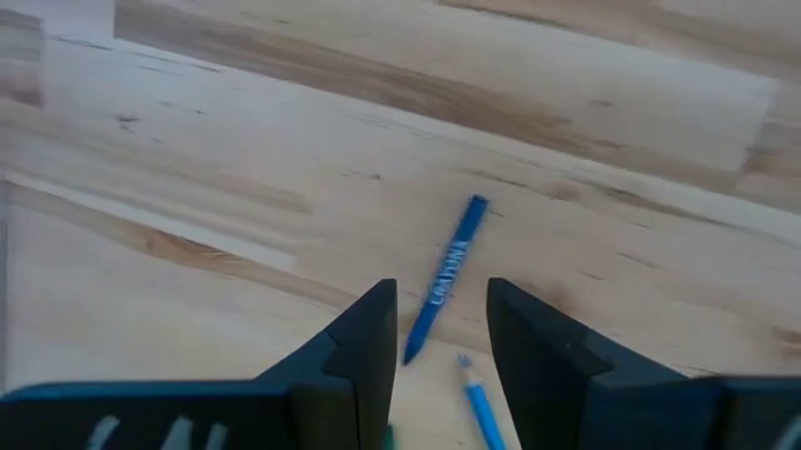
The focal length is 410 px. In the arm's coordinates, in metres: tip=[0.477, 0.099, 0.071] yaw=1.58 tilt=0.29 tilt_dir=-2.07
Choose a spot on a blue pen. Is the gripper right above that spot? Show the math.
Blue pen: at (441, 288)
Where the gripper would land: (474, 235)
Offset right in the picture ~ -0.014 m
Offset up in the picture ~ -0.025 m
Picture right, in the arm's axes = (cos(yaw), sin(yaw)) = (cos(1.58), sin(1.58)) = (-0.009, 1.000)
Picture up, in the arm's axes = (-sin(yaw), cos(yaw)) = (-1.000, -0.009)
Move = offset right * picture right + offset up * picture up = -0.014 * (-0.009, 1.000) + (-0.025) * (-1.000, -0.009) = (0.025, -0.014) m
Target = tip + move = (0.477, 0.099) + (0.025, -0.014) = (0.502, 0.085) m
Length of the move = sqrt(0.025**2 + (-0.014)**2) = 0.029 m
Lined up (within 0.02 m)? 0.029 >= 0.02, so no
